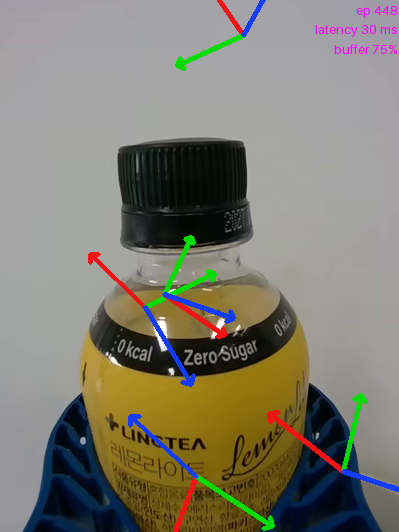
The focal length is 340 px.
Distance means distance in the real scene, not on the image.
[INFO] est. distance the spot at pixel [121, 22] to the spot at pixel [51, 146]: 0.110 m
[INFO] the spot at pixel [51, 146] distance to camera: 0.275 m
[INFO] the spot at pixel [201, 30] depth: 0.251 m
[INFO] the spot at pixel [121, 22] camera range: 0.260 m
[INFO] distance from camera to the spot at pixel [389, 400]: 0.261 m
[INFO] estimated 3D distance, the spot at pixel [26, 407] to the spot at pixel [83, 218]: 0.190 m
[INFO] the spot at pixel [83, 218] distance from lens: 0.278 m
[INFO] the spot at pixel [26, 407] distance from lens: 0.315 m
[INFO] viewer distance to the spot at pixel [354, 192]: 0.242 m
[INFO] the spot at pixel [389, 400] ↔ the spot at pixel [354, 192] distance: 0.165 m
